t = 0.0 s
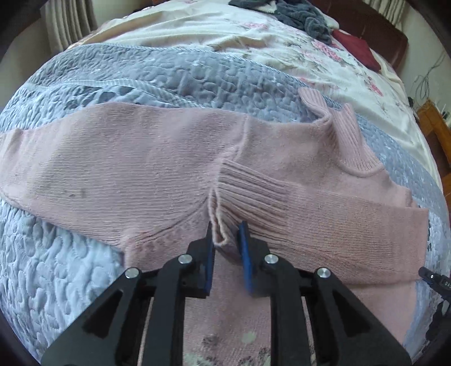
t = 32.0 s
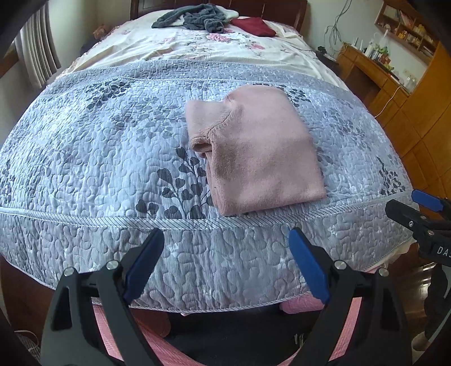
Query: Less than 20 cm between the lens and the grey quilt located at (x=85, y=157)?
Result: No.
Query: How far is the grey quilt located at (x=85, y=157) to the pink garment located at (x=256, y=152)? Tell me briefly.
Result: My estimate is 34.5 cm.
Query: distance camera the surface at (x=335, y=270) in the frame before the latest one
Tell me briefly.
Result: The depth is 13.9 cm.
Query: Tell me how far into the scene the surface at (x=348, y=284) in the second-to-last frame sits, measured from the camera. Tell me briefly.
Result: The depth is 13.3 cm.
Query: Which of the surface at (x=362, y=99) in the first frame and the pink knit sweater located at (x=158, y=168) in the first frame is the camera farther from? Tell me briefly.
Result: The surface at (x=362, y=99) in the first frame is the more distant one.
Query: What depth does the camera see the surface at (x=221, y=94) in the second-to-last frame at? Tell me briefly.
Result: Approximately 21.5 cm.
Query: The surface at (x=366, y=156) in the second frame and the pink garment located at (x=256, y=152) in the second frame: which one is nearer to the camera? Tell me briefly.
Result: The pink garment located at (x=256, y=152) in the second frame is nearer the lens.
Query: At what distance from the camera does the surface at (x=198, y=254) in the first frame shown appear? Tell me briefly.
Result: Roughly 8.7 cm.
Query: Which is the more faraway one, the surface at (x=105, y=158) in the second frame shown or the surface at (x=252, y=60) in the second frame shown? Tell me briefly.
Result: The more distant is the surface at (x=252, y=60) in the second frame shown.
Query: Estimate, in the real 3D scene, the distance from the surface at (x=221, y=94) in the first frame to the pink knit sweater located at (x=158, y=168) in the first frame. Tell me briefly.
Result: I get 14.0 cm.
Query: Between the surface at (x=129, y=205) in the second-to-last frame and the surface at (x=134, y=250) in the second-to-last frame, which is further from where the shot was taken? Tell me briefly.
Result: The surface at (x=129, y=205) in the second-to-last frame is farther.
